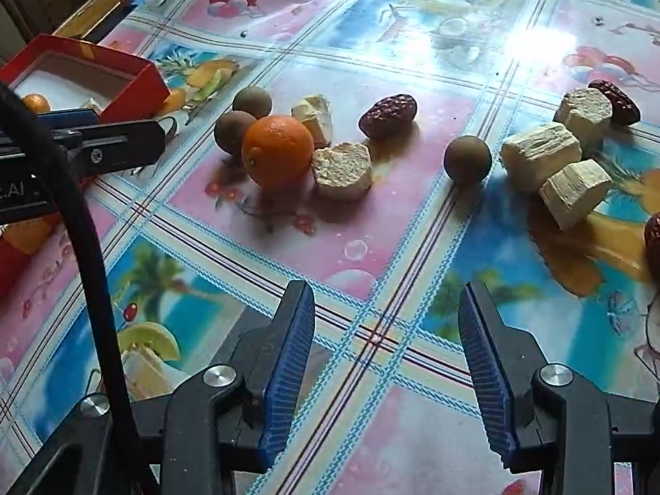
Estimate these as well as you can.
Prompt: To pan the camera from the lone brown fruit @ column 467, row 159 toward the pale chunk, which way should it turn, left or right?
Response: left

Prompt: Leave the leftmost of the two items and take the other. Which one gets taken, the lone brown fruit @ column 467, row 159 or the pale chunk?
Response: the lone brown fruit

